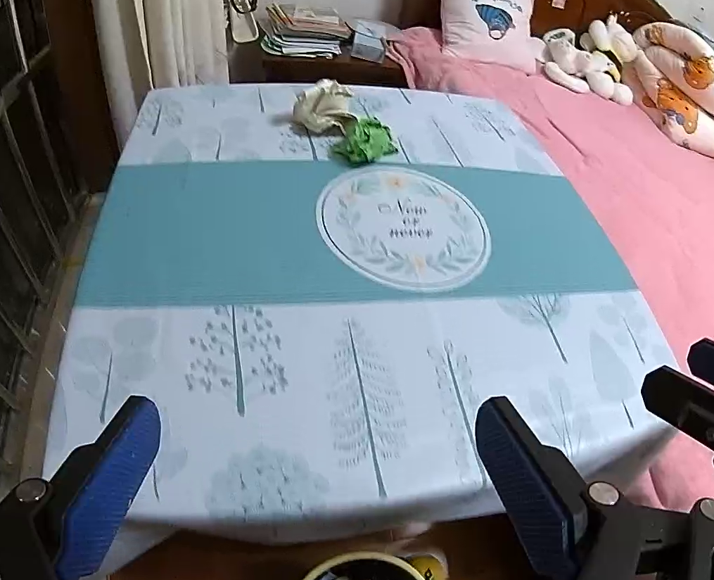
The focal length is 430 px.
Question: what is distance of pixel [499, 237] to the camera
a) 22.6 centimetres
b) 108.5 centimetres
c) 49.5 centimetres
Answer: c)

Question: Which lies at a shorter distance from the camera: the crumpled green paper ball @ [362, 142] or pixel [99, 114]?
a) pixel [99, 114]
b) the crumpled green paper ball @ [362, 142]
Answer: b)

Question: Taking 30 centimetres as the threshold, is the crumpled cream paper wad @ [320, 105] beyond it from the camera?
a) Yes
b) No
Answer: a)

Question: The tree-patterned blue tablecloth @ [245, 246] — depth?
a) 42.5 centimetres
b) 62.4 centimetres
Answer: a)

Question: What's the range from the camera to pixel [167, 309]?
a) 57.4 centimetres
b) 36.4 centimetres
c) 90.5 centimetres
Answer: b)

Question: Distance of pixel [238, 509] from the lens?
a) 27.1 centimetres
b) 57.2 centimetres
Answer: a)

